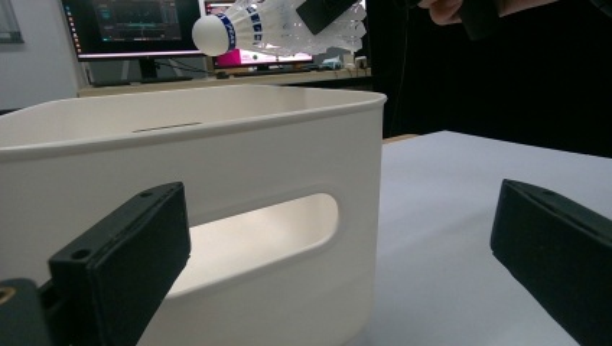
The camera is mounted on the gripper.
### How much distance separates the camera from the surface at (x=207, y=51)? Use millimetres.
215

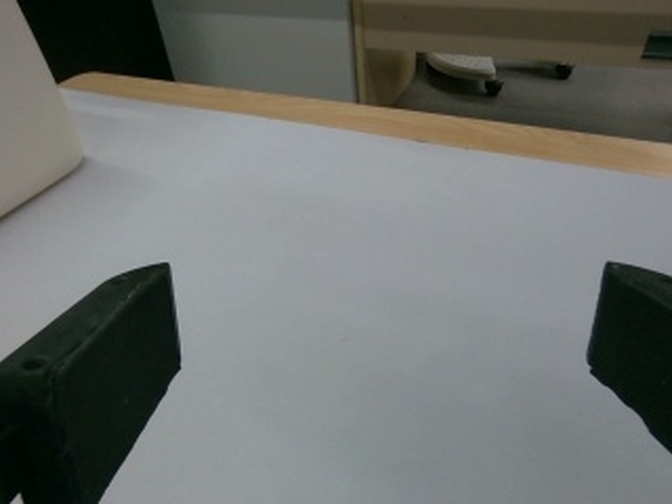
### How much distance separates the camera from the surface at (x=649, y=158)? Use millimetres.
390

